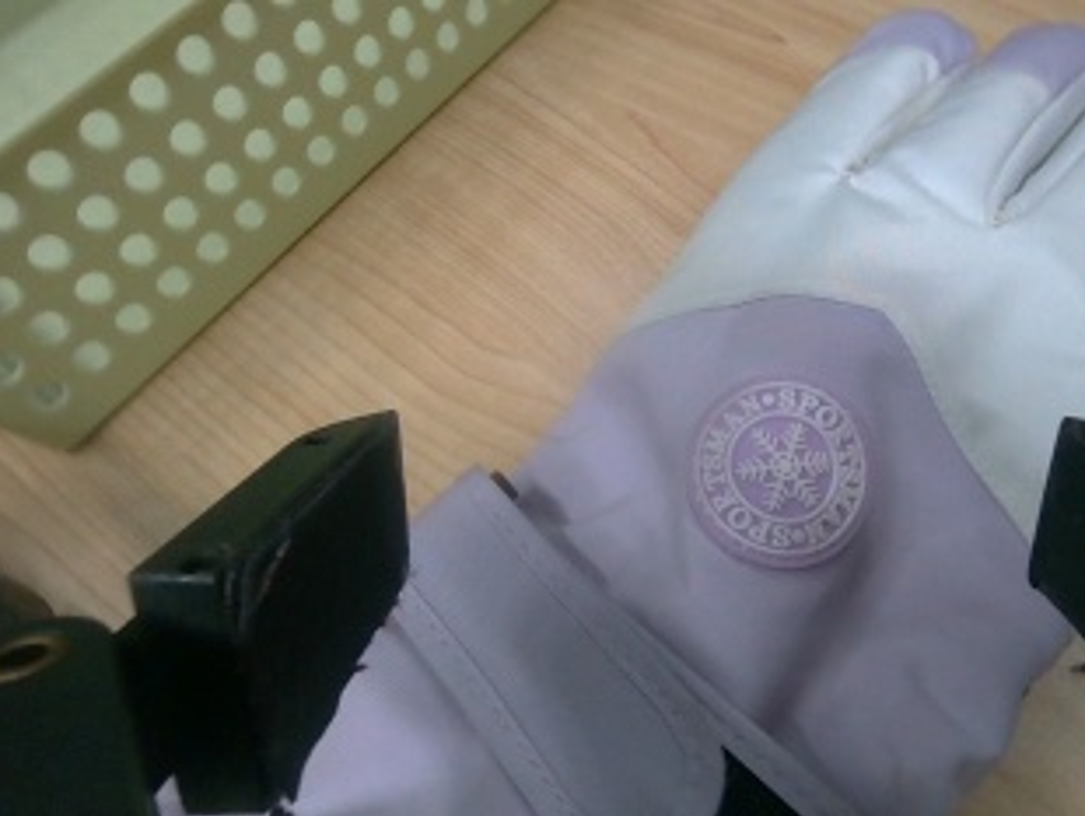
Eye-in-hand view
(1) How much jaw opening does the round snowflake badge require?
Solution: 2.6 cm
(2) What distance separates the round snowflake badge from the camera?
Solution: 11.9 cm
